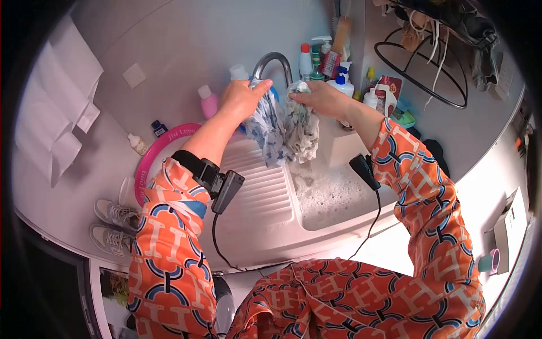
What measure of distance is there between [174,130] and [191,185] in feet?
1.90

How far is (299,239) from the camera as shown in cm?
43.8

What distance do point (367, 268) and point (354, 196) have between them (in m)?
0.39

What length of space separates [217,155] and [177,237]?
0.12 meters

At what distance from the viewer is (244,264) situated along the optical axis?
1.375 feet

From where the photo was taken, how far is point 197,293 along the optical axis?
148 millimetres

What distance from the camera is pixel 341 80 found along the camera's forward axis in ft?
1.47

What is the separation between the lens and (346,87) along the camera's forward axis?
0.48m

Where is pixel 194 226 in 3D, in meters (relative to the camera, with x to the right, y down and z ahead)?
(-0.099, 0.065, 0.188)

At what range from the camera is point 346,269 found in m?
0.26

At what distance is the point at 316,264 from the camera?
32.0 cm

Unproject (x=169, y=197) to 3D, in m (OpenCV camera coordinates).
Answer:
(-0.120, 0.027, 0.171)

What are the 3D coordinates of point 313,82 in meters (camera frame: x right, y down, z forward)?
(0.070, -0.163, 0.276)

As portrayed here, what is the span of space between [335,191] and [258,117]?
0.41 meters

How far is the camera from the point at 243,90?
0.845ft

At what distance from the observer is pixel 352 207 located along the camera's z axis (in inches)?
22.03

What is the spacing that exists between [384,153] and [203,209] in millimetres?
272
